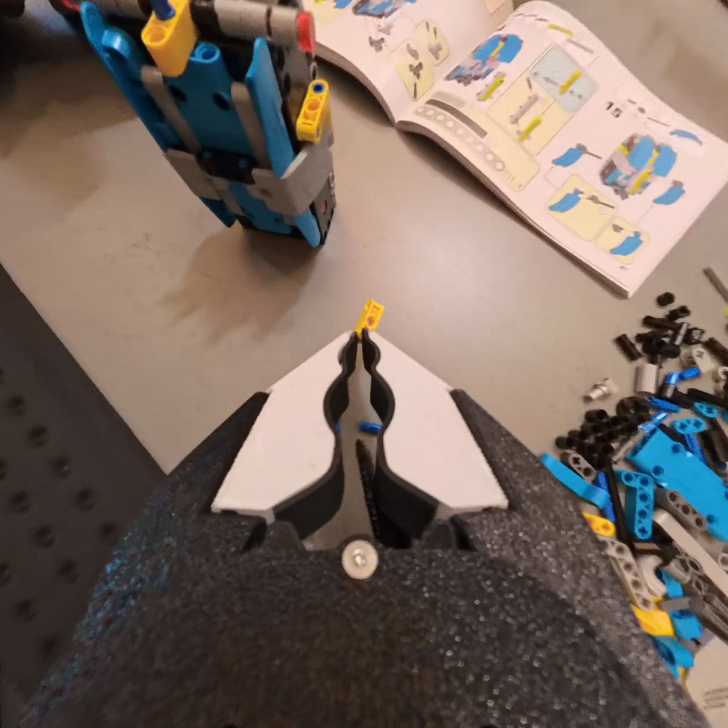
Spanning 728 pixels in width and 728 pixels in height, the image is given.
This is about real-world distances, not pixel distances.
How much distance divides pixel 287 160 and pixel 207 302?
0.10 metres

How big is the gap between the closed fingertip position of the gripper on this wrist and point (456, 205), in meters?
0.12

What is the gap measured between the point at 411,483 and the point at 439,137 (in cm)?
21.4

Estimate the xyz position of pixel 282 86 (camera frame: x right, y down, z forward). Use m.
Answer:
(-0.027, -0.093, 0.103)

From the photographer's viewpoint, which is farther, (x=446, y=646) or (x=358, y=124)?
(x=358, y=124)

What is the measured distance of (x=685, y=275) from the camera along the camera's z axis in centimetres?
18.5

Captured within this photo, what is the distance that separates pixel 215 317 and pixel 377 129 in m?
0.17

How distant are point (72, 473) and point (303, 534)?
0.510 feet

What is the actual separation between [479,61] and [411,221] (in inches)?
4.65

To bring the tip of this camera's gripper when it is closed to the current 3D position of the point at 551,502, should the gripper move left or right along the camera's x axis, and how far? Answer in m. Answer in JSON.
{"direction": "right", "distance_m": 0.040}

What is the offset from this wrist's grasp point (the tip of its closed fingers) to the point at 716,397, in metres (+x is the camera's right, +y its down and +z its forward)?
(0.190, 0.033, 0.012)

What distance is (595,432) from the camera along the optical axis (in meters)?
0.17

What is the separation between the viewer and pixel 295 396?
0.09m

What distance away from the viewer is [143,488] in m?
0.16

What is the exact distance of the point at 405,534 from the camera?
16.3 centimetres

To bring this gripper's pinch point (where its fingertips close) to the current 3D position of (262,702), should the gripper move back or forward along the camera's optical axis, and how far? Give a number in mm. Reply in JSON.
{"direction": "back", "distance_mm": 114}

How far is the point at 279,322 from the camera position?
18.7 centimetres

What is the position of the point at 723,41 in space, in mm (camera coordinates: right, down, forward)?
(254, -227, 215)

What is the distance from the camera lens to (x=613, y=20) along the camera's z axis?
22.1 centimetres

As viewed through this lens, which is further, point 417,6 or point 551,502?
point 417,6

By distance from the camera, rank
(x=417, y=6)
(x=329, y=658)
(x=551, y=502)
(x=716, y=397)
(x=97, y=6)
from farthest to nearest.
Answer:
(x=417, y=6) > (x=716, y=397) > (x=97, y=6) > (x=551, y=502) > (x=329, y=658)

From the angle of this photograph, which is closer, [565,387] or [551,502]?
[551,502]

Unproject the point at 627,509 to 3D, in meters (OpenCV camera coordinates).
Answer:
(0.138, 0.076, 0.160)

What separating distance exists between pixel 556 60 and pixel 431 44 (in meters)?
0.08

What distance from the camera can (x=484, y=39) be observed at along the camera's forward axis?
215 millimetres

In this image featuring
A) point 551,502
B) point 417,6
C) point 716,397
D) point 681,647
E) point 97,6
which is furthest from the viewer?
point 417,6

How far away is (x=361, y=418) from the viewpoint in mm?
175
